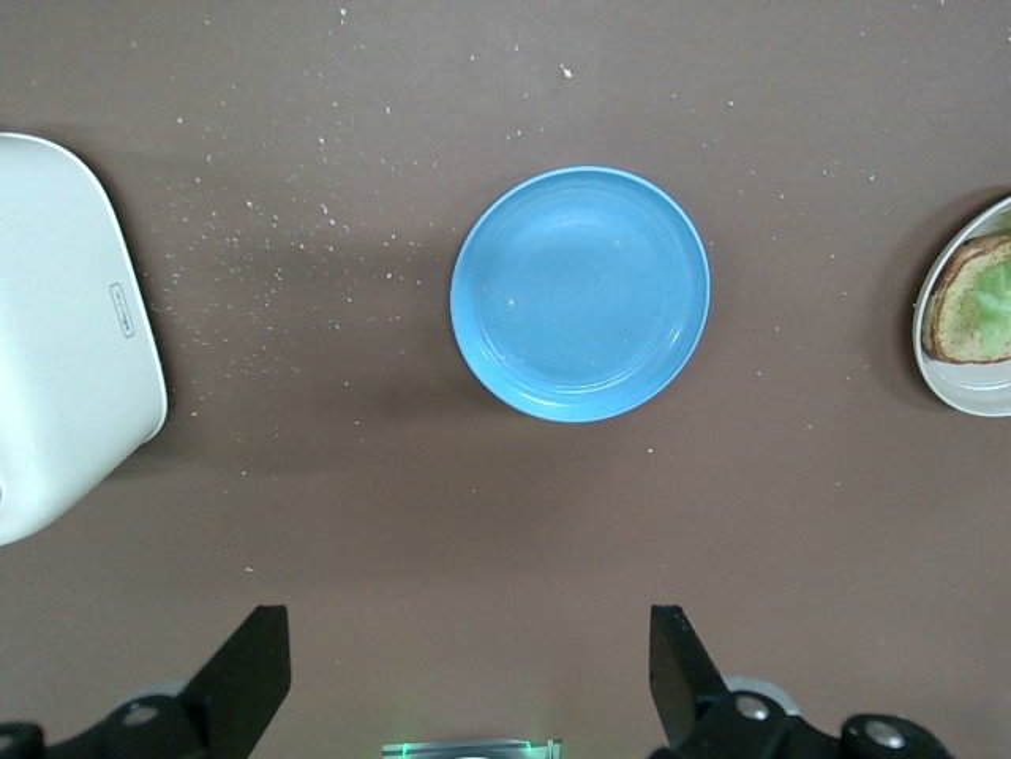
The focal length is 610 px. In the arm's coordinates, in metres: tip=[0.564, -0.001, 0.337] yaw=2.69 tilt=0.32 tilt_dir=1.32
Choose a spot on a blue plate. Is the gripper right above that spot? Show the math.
Blue plate: at (580, 293)
Where the gripper would land: (467, 297)
Offset right in the picture: about 0.089 m
Offset up in the picture: about -0.002 m
Picture right, in the arm's axes = (cos(yaw), sin(yaw)) = (cos(2.69), sin(2.69)) = (-0.900, 0.436)
Picture up, in the arm's axes = (-sin(yaw), cos(yaw)) = (-0.436, -0.900)
Move = offset right * picture right + offset up * picture up = 0.089 * (-0.900, 0.436) + (-0.002) * (-0.436, -0.900) = (-0.079, 0.041) m
Goal = tip + move = (0.564, -0.001) + (-0.079, 0.041) = (0.485, 0.040) m
Length of the move = sqrt((-0.079)^2 + 0.041^2) = 0.089 m
Lined up (within 0.02 m)? 0.089 >= 0.02, so no
